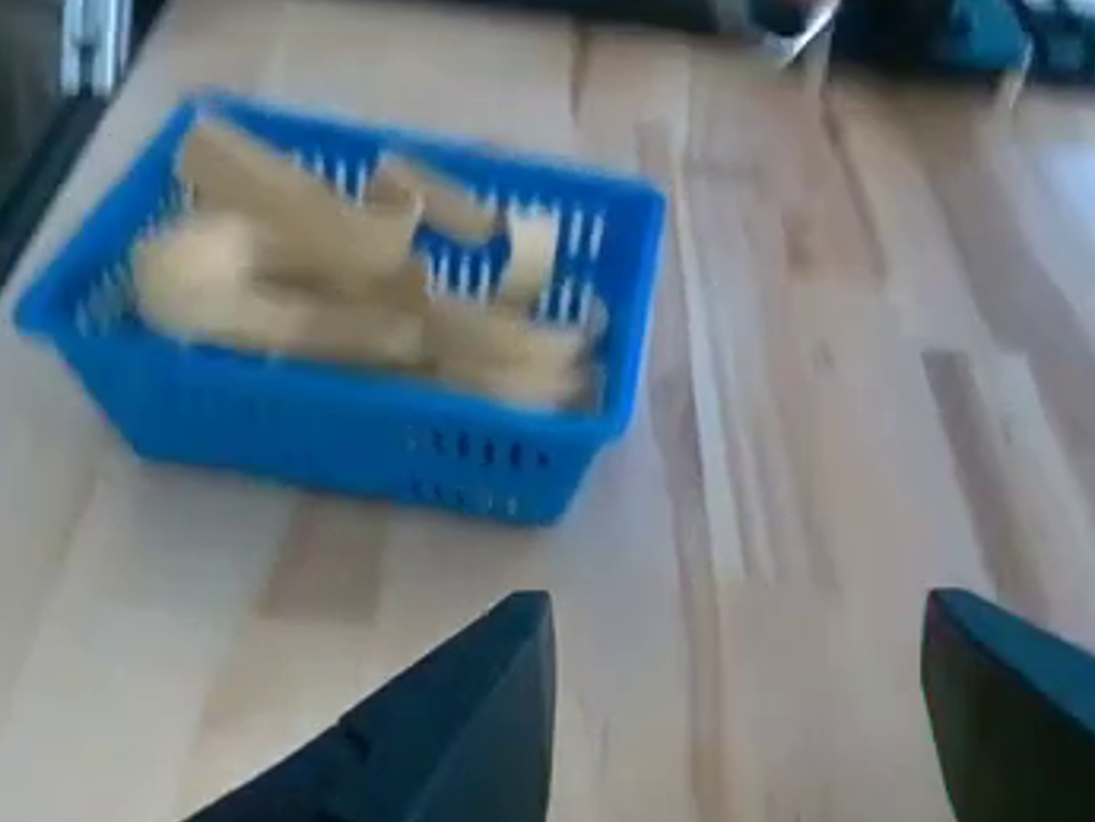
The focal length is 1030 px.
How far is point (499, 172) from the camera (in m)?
0.326
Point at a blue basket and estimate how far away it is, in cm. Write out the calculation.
Pixel: (312, 423)
Opposite edges: (61, 251), (640, 367)
Apparent span = √((640 - 61)² + (367 - 251)²) = 591 px
Actual span ≈ 15.5 cm
Distance from the camera = focal length × actual span / apparent span = 1030 × 15.5 / 591 = 27.0 cm
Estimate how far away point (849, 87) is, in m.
0.524
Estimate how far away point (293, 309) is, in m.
0.289
